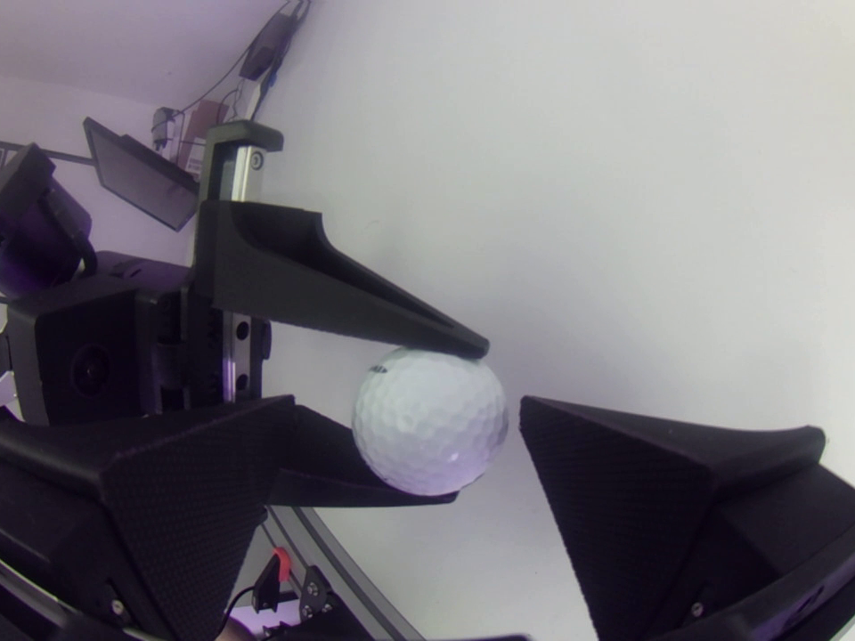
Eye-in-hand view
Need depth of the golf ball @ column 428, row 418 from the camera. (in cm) 9.5cm.
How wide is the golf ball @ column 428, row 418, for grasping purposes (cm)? 4.1cm.
